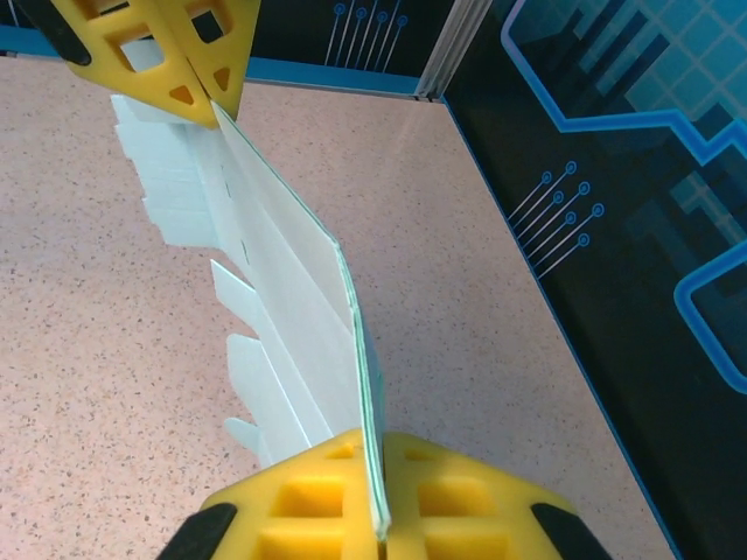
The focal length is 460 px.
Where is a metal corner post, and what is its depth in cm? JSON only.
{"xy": [449, 47], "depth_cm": 79.2}
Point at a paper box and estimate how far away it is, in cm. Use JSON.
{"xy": [292, 274], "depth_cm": 15.3}
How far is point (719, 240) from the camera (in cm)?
46.0
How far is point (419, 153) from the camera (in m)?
0.724
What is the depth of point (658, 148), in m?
0.509
